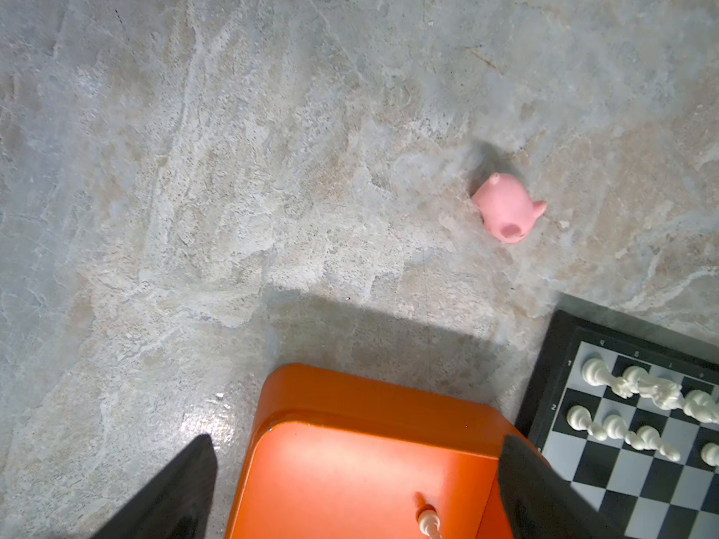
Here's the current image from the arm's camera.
How far off is the board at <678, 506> from the fingertips in each gripper direction?
A) left by 261 millimetres; up by 205 millimetres; forward by 98 millimetres
B) left by 261 millimetres; down by 205 millimetres; forward by 98 millimetres
C) right by 261 millimetres; up by 205 millimetres; forward by 98 millimetres
D) right by 261 millimetres; down by 205 millimetres; forward by 98 millimetres
Answer:
D
What's the fingertip-to-target distance if the target is the pink pig toy?
A) 171 millimetres
B) 110 millimetres
Answer:
A
Please report the distance between the lens and the white pawn at <579, 416>.
A) 128 millimetres
B) 244 millimetres
C) 465 millimetres
Answer:
B
how far is the white pawn at <579, 416> off the gripper centerline, left or right?
A) left by 160 millimetres
B) right by 160 millimetres
Answer:
B
